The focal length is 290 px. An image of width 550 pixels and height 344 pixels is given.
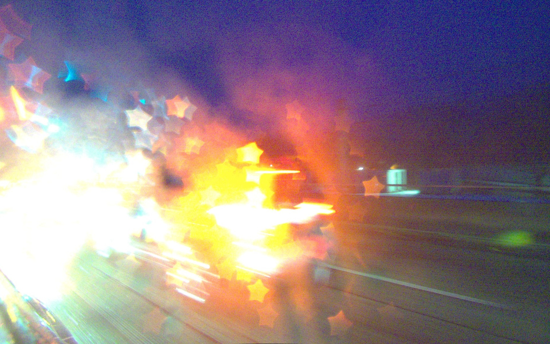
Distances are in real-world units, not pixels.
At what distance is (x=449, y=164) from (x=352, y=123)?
22451 millimetres

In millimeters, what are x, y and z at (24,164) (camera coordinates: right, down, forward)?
(-43883, -1142, 50933)

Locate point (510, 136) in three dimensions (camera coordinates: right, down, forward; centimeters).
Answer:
(2605, -368, 3101)

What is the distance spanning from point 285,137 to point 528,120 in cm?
4231

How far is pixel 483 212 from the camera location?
6063mm

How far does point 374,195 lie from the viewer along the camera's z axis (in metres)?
7.95

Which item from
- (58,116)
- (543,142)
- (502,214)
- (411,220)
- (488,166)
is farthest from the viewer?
(488,166)

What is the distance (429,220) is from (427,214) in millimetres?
148

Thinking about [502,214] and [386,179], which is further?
[386,179]

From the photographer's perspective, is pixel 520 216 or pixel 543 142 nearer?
pixel 520 216

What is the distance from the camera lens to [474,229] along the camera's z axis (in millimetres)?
6095

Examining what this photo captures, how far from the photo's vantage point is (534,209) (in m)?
5.54

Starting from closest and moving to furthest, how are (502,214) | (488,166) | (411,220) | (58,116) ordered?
(502,214) → (411,220) → (58,116) → (488,166)

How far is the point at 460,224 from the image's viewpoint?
628cm

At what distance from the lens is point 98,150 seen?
59915mm

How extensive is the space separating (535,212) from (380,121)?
9.06m

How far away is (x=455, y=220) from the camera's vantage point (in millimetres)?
6376

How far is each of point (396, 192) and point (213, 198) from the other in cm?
493

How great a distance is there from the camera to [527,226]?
5.56 m

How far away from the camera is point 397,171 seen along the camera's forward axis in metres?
37.6

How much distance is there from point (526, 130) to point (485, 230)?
111 ft

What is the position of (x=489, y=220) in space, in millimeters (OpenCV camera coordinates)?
(4573, 996, 5986)

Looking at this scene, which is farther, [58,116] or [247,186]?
[58,116]
